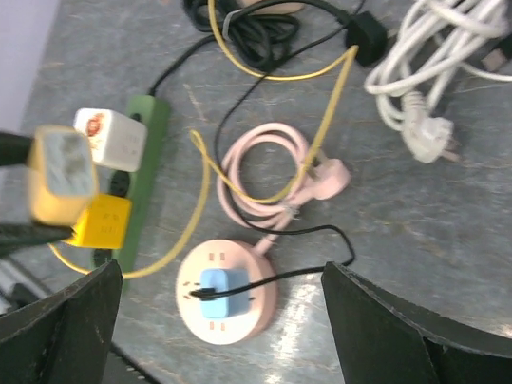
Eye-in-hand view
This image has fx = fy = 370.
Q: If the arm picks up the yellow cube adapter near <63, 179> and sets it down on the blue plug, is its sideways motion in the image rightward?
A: yes
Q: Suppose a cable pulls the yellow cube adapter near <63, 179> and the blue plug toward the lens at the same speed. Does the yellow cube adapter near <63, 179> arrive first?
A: yes
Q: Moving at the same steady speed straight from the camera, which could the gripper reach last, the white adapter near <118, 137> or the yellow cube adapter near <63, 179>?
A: the white adapter
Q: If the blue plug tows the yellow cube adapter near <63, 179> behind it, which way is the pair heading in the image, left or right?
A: right
